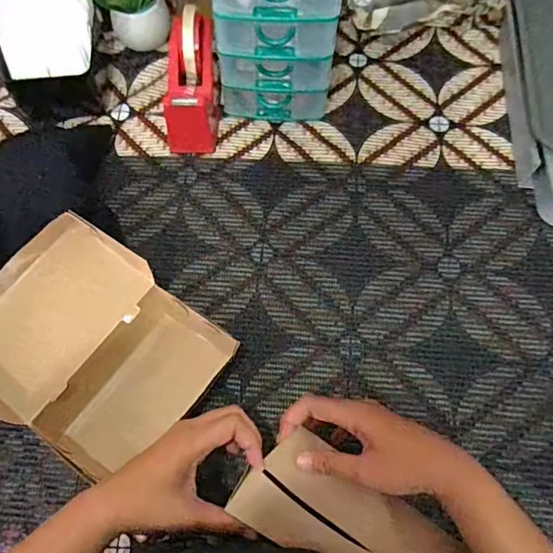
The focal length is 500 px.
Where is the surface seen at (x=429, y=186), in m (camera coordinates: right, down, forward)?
(0.183, -0.107, 0.617)

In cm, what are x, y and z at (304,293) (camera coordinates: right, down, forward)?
(2.9, 2.0, 55.9)

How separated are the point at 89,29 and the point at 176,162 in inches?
7.52

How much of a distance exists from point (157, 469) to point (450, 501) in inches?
8.19

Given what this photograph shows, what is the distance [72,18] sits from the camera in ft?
1.965

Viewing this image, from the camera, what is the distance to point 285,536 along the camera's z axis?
0.359m

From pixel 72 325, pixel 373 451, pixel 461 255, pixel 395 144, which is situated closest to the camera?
pixel 373 451

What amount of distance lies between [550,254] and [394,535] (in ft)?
1.238

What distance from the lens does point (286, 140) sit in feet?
2.129

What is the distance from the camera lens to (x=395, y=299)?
555mm

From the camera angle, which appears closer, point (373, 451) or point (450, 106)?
point (373, 451)

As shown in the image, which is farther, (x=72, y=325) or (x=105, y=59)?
(x=105, y=59)

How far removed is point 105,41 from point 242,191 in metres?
0.313

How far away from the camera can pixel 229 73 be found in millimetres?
622

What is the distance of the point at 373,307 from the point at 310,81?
28.2 centimetres

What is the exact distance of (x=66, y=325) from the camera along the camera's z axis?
1.565ft

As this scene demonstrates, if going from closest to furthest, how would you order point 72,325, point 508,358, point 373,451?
1. point 373,451
2. point 72,325
3. point 508,358

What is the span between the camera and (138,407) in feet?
1.663

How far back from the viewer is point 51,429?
0.467 metres

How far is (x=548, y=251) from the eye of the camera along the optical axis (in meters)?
0.581

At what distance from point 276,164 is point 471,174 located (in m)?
0.238

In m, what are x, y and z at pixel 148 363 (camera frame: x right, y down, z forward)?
(-0.137, 0.092, 0.514)

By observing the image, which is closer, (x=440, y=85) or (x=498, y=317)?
(x=498, y=317)
